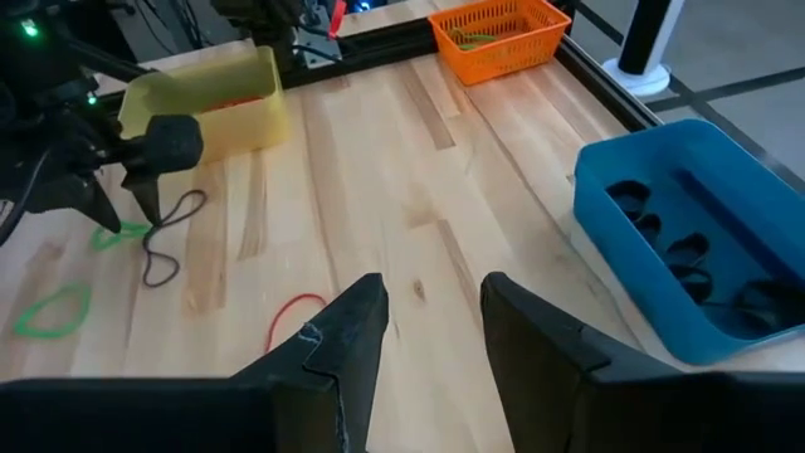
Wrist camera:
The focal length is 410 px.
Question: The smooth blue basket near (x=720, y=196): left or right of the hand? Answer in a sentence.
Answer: To grasp the smooth blue basket, the jaws have to slide right.

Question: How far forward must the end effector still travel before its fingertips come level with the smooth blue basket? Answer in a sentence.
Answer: Ignoring sideways offset, the smooth blue basket is ahead of the fingertips along the tool axis by 24.6 cm.

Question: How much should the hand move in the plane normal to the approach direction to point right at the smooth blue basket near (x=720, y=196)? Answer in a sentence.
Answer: The alignment correction needed for the smooth blue basket near (x=720, y=196) in the gripper frame is 27.0 cm right and 4.8 cm down.

